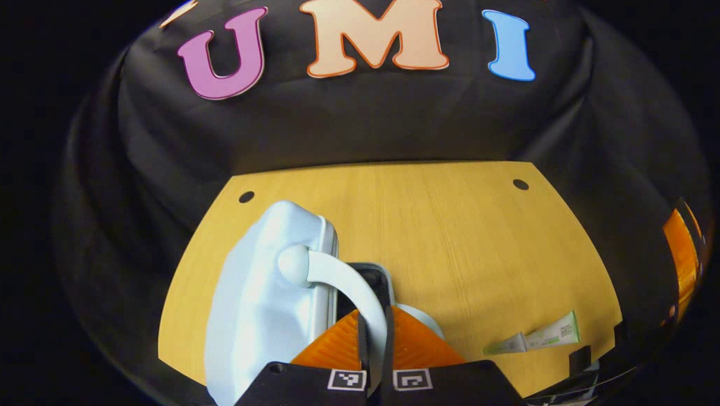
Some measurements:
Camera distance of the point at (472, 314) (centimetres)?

About 30.9 centimeters from the camera.

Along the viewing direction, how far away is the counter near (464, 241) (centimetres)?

The depth is 43.4 centimeters.

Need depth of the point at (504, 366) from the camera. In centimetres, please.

Around 21.4 centimeters.

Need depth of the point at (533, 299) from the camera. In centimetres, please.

It's roughly 29.9 centimeters from the lens.

